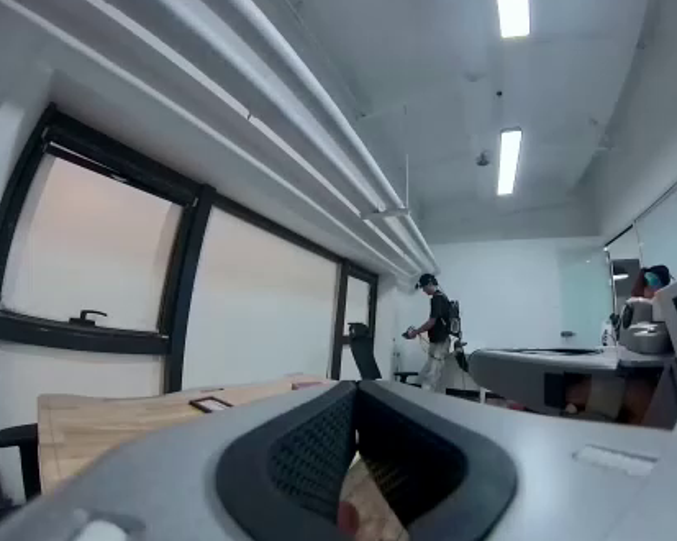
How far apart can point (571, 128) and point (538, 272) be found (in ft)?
7.320

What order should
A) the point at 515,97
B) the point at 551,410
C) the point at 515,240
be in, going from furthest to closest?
the point at 515,240 → the point at 515,97 → the point at 551,410

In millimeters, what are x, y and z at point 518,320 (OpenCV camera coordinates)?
(2808, 807, 3286)

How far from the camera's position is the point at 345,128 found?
1.133 metres

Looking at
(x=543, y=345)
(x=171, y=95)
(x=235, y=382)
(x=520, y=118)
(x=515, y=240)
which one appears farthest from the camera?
(x=515, y=240)

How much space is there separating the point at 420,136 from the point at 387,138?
0.416 metres

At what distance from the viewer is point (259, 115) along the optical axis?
103.5 cm

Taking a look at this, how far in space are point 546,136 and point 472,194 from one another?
1.636 metres

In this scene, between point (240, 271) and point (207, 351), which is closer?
point (207, 351)

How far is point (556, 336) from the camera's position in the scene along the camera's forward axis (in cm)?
291.5

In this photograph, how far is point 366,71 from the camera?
1931 millimetres

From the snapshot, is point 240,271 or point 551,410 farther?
point 240,271

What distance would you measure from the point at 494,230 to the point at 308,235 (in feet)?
11.338

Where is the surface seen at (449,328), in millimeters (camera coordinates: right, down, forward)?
(1300, 693, 2699)

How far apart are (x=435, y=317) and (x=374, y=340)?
103.4 cm

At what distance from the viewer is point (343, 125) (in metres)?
1.115

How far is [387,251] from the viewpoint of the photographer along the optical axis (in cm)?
310.2

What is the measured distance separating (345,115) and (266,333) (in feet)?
6.798

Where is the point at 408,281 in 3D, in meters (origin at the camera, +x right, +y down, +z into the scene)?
(1.201, 0.186, 4.108)

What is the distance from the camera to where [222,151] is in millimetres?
1164

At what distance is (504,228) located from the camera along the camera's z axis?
3.750 m

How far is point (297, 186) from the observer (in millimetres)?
1679

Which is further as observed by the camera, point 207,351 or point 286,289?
point 286,289
